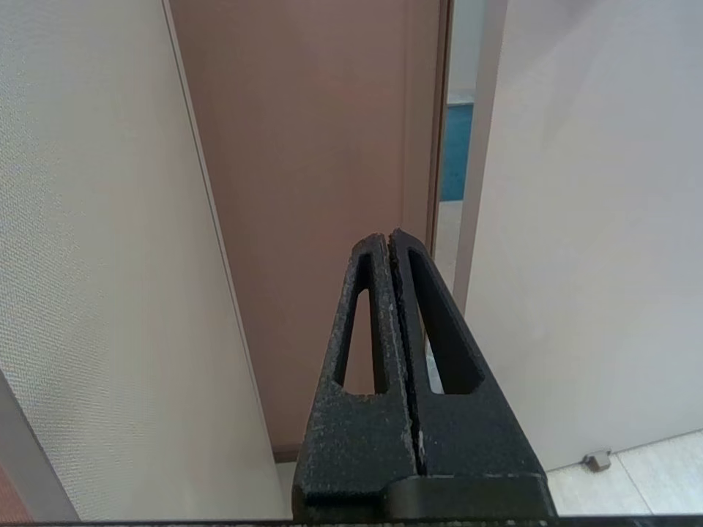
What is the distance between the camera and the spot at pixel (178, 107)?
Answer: approximately 0.460 m
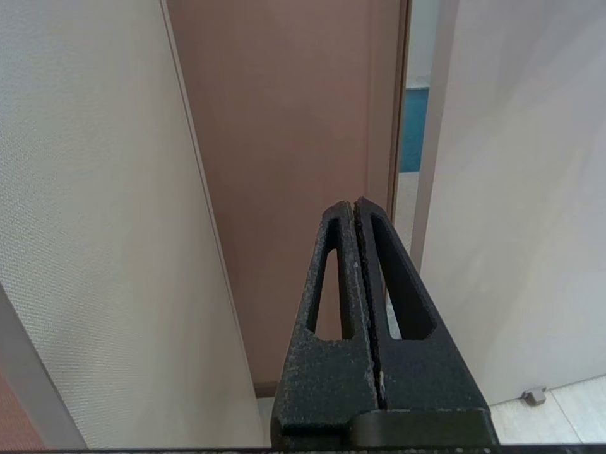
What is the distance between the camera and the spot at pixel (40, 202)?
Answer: approximately 0.203 m
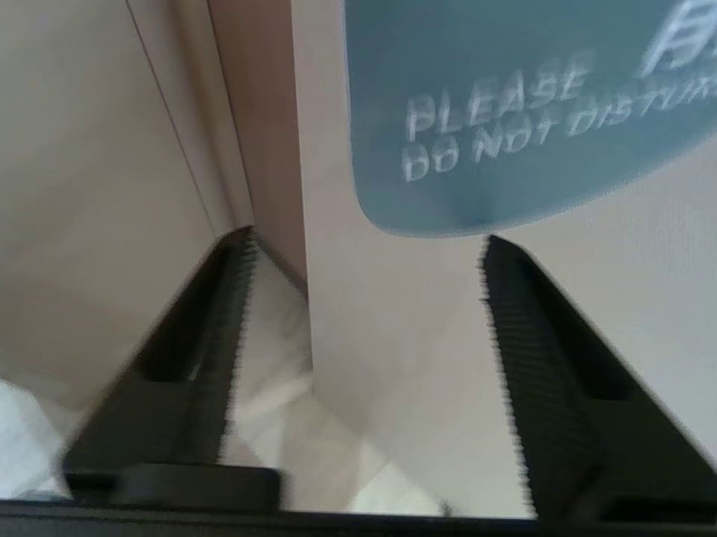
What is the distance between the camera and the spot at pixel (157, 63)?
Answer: approximately 0.527 m
